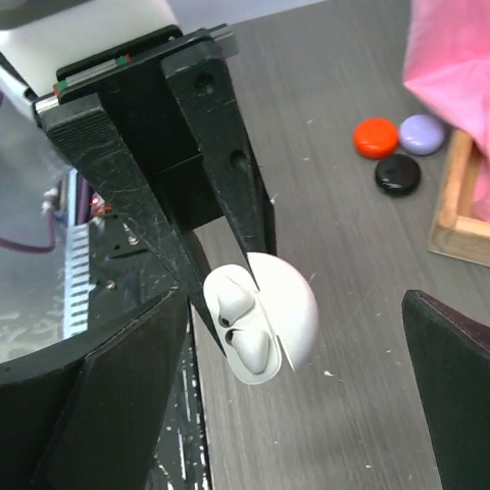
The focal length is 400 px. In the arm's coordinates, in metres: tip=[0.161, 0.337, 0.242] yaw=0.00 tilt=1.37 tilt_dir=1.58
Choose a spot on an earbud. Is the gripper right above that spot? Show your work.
Earbud: pixel (236, 300)
Spot straight below the gripper: (293, 297)
Offset right in the image ≈ -0.022 m
Offset up in the image ≈ -0.001 m
Image right, in the arm's axes = (cos(yaw), sin(yaw)) = (cos(0.00), sin(0.00)) = (1.000, 0.000)
Image up, in the arm's axes = (-sin(yaw), cos(yaw)) = (0.000, 1.000)
Move = offset right · image right + offset up · image up = -0.022 · (1.000, 0.000) + (-0.001) · (0.000, 1.000) = (-0.022, -0.001) m
Goal = tip + move = (0.161, 0.337) + (-0.022, -0.001) = (0.139, 0.336) m
Length of the move = √((-0.022)² + (-0.001)²) = 0.022 m
Lined up (within 0.02 m)? 0.022 ≥ 0.02, so no
